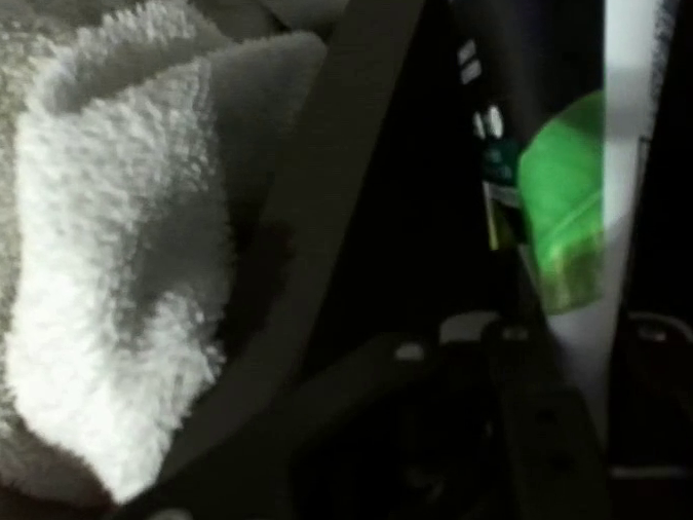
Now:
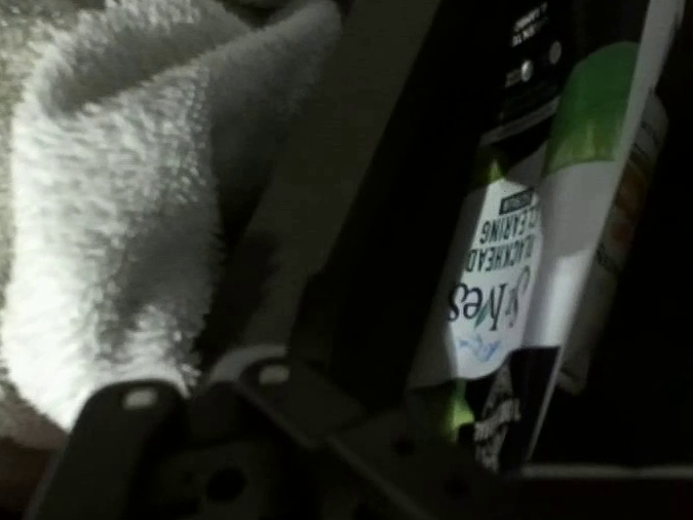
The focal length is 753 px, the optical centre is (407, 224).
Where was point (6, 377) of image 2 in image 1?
[12, 411]
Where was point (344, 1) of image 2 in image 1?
[325, 34]
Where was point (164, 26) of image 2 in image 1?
[161, 40]
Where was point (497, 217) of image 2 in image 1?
moved
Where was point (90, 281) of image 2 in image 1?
[106, 267]
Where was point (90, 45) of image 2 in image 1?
[91, 56]
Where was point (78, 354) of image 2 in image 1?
[96, 344]
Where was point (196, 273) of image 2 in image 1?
[212, 265]
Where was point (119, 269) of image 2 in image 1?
[134, 255]
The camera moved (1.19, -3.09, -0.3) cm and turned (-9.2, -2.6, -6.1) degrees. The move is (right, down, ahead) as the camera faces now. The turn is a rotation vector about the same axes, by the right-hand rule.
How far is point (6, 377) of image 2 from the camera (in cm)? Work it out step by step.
In image 1: (12, 411)
Lens distortion: small
With the camera's turn undone = (12, 411) rotated by (9.2, 2.6, 6.1) degrees = (52, 245)
Shift in y = 245 - 377 = -132 px
Pixels from centre = 245 - 224 = 21 px
Depth = (focal length * move down - pixels from centre * move ahead) / shift = (753 * (-3.09) - 21 * (-0.3)) / (-132) = (-2326.77 - (-6.3)) / (-132) = -2320.47 / (-132) = 17.6 cm
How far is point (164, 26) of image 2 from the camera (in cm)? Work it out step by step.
In image 1: (161, 40)
Lens distortion: small
With the camera's turn undone = (161, 40) rotated by (9.2, 2.6, 6.1) degrees = (214, -116)
Shift in y = -116 - 26 = -142 px
Pixels from centre = -116 - 224 = -340 px
Depth = (focal length * move down - pixels from centre * move ahead) / shift = (753 * (-3.09) - (-340) * (-0.3)) / (-142) = (-2326.77 - 102) / (-142) = -2428.77 / (-142) = 17.1 cm
